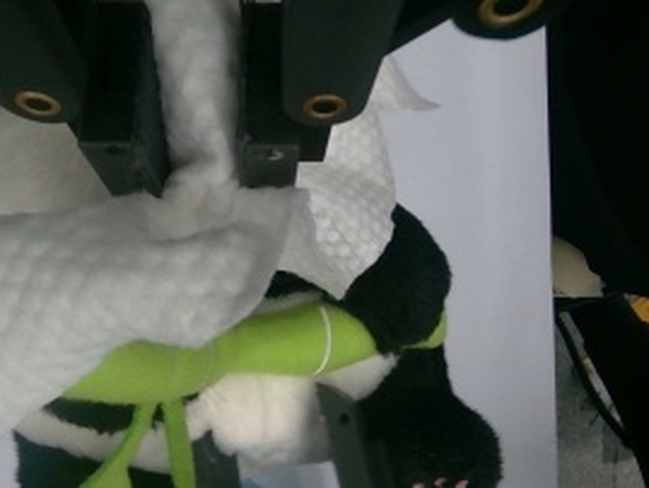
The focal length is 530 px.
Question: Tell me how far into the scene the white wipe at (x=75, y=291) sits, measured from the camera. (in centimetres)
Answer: Depth: 7.3 centimeters.

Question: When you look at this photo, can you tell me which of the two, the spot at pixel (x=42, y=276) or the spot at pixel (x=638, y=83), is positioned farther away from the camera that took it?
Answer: It's the spot at pixel (x=638, y=83).

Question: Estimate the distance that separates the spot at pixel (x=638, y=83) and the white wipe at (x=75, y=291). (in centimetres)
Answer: Somewhere around 30.3 centimeters.

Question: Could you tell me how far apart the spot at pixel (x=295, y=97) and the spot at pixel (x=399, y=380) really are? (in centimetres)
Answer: They're about 11.7 centimeters apart.

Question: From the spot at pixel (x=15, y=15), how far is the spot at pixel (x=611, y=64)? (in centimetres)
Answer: Around 30.9 centimeters, point to point.

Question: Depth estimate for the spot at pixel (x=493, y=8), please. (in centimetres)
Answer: 5.8 centimeters or so.

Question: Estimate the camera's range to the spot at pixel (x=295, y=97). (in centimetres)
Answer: Roughly 6.7 centimeters from the viewpoint.

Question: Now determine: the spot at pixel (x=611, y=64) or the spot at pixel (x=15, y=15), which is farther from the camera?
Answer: The spot at pixel (x=611, y=64) is deeper.

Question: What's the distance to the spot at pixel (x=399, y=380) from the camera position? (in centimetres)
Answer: About 16.4 centimeters.

